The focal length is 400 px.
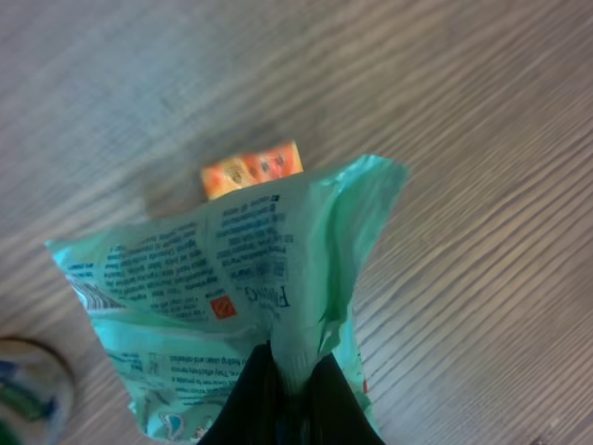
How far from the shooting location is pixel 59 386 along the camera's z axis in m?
0.218

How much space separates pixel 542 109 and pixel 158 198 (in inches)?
10.48

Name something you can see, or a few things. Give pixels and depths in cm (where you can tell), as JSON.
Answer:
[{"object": "orange packet", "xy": [251, 167], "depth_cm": 21.7}, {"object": "mint-green packet", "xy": [230, 297]}]

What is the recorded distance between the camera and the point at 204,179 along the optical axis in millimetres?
223

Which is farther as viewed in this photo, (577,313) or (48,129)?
(577,313)

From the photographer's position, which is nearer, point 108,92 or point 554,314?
point 108,92

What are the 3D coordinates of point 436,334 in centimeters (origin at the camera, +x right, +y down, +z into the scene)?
(10.1, 8.1, 28.9)

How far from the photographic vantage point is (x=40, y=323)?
0.227m

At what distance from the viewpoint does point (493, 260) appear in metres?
0.290

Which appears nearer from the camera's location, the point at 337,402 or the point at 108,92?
the point at 337,402

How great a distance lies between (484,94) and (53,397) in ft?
1.035

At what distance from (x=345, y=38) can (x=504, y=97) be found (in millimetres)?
120

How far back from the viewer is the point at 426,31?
25.1cm

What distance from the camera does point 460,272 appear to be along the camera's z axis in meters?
0.285

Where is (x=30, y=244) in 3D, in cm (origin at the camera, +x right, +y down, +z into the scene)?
(-14.6, 1.2, 21.9)

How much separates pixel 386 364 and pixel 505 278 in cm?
10.9

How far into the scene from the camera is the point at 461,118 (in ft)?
0.873

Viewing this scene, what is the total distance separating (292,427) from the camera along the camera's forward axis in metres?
0.079
